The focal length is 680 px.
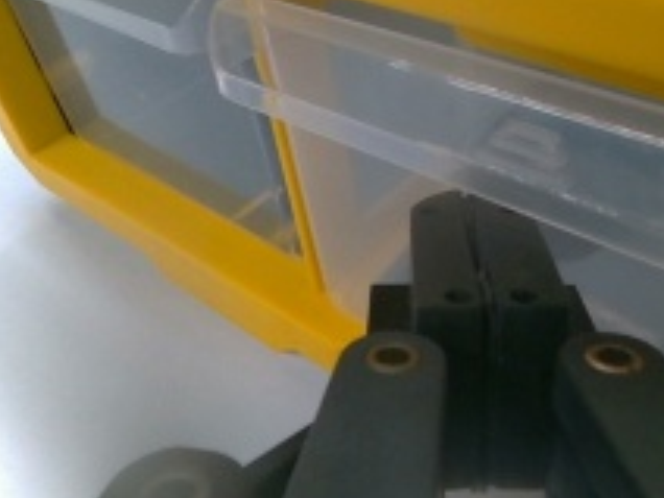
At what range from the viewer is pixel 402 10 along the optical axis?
101 millimetres

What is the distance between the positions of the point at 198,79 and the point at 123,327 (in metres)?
0.08

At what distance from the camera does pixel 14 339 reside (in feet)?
0.69

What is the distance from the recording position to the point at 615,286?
0.10m

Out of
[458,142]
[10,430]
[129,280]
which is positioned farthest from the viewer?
[129,280]

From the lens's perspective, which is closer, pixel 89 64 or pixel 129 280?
pixel 89 64

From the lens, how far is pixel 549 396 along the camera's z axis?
0.08 m

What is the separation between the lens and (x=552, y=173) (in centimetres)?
8.6

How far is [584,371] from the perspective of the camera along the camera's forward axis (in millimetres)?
67

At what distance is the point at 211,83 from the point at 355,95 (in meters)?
0.06

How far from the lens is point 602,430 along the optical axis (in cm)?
6.0

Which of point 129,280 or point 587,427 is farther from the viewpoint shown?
point 129,280

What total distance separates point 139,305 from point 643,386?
0.567 feet

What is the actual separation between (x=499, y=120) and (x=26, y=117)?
0.18 m

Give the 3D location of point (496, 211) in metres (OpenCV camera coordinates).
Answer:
(0.025, -0.006, 0.102)

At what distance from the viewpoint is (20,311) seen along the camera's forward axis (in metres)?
0.22

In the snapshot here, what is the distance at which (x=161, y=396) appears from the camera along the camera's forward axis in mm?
188

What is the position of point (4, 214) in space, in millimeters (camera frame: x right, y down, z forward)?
(-115, -13, 254)

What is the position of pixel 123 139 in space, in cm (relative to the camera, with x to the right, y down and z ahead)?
(-6.3, -3.4, 21.5)

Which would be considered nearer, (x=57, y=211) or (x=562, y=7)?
(x=562, y=7)

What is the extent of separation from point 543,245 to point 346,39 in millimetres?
45

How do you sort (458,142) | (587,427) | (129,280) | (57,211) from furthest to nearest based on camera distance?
(57,211)
(129,280)
(458,142)
(587,427)

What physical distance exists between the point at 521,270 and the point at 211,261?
0.12m
